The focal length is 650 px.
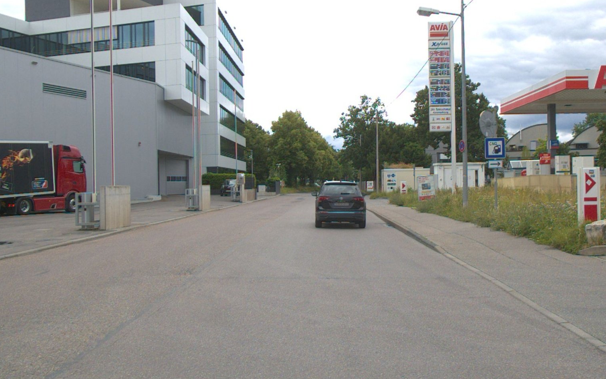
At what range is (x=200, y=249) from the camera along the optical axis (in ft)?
49.6

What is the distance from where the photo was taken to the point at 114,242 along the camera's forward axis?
56.8 feet

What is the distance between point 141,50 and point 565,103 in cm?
3831

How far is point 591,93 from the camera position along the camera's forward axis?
96.6ft

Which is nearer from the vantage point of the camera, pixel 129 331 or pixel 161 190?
pixel 129 331

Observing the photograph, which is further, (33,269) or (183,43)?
(183,43)

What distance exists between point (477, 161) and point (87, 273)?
6307 centimetres

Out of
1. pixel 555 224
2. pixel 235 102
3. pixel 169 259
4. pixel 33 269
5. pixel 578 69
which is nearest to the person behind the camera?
pixel 33 269

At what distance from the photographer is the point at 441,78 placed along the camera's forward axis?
3675cm

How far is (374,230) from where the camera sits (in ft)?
69.6

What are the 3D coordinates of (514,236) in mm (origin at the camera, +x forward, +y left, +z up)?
(15170, -5042, -1067)

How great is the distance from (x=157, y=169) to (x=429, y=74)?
2640 centimetres

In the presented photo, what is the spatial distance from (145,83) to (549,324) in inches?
1940

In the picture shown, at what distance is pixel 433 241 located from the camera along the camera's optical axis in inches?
631

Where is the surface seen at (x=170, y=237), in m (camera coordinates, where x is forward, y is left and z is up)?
(18.64, 3.77, -1.31)

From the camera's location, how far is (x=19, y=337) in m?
6.64

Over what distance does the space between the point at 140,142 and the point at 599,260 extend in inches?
1772

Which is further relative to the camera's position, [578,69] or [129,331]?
[578,69]

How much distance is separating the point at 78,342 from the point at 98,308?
5.52ft

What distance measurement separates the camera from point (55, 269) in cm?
1178

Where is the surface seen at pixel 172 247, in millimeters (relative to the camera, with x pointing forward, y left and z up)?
(15401, 3062, -1305)

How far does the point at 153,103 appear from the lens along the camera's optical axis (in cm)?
5382

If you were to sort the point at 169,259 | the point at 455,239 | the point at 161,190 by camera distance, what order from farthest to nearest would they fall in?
the point at 161,190
the point at 455,239
the point at 169,259
